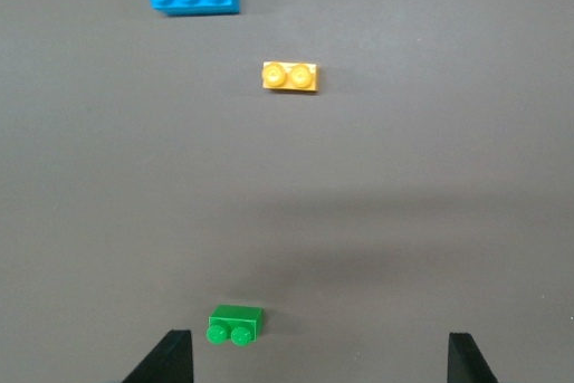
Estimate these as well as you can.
If I crop the image to keep only what lies right of the gripper, will the yellow block at <280, 75> still be in the crop?
Options: no | yes
=> no
From the camera's view, to sweep the green two-stud brick at <236, 323> away from the gripper, do you sweep to the left?
Options: no | yes
=> yes
